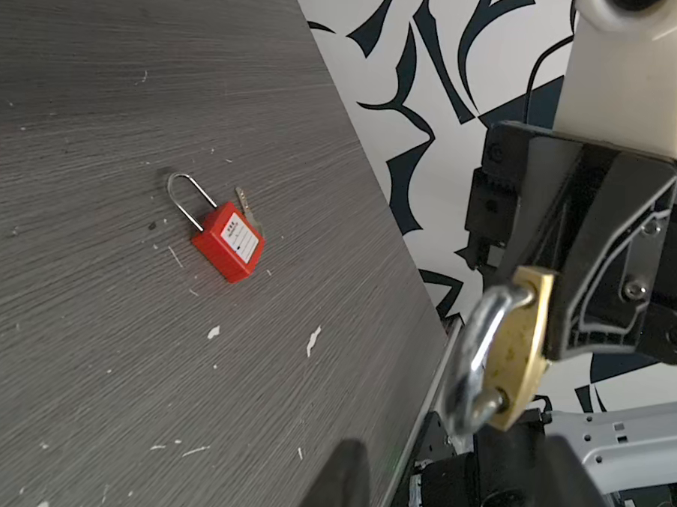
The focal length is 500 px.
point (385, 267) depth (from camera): 65.6 cm
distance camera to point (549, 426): 46.6 cm
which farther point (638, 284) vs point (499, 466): point (499, 466)
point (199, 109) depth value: 45.6 cm
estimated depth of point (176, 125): 42.8 cm
